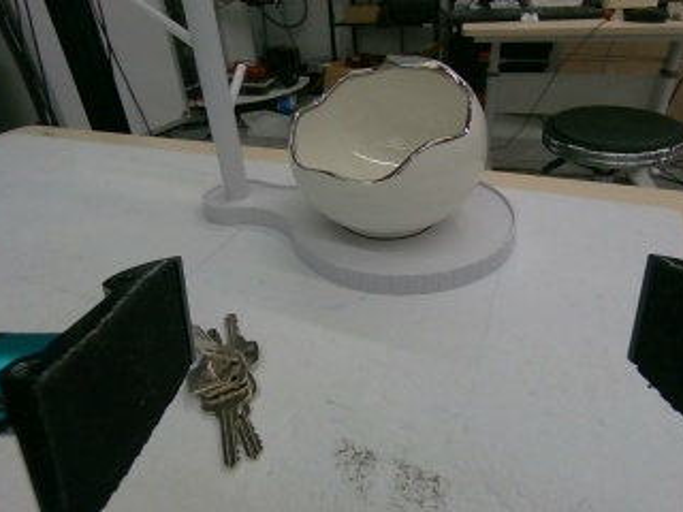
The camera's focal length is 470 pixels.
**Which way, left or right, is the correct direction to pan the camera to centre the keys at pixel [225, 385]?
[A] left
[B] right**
A

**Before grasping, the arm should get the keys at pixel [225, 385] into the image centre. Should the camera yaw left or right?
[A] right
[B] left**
B

